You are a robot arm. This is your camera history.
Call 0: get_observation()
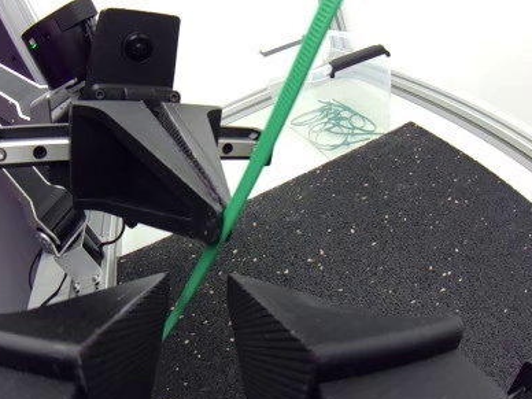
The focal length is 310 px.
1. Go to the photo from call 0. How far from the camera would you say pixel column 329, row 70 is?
around 0.408 meters
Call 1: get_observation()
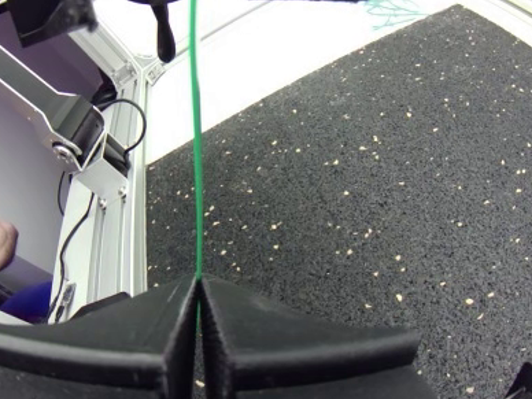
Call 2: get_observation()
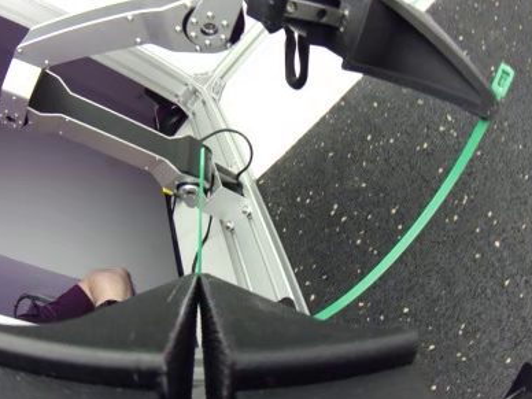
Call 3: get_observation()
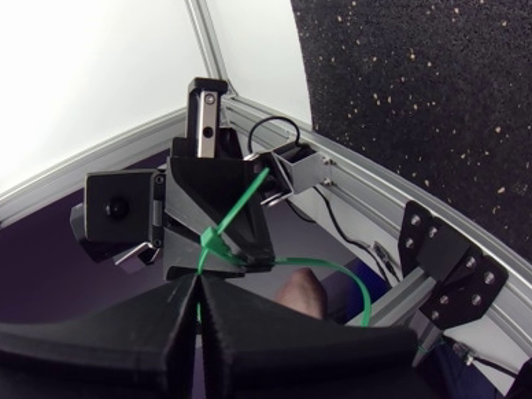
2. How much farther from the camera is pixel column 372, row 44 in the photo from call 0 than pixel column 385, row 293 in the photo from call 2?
0.149 meters
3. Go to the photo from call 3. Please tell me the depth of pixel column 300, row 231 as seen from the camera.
around 1.798 meters
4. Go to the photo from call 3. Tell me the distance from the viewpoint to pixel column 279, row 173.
around 0.506 meters
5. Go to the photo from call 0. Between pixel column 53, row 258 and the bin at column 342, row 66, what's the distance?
around 0.667 meters
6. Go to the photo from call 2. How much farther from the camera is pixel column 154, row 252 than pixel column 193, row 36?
around 1.505 meters
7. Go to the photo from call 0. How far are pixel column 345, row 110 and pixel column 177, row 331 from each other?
around 0.488 meters
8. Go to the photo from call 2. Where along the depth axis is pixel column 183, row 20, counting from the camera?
around 0.200 meters
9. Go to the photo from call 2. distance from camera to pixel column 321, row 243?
around 0.412 meters
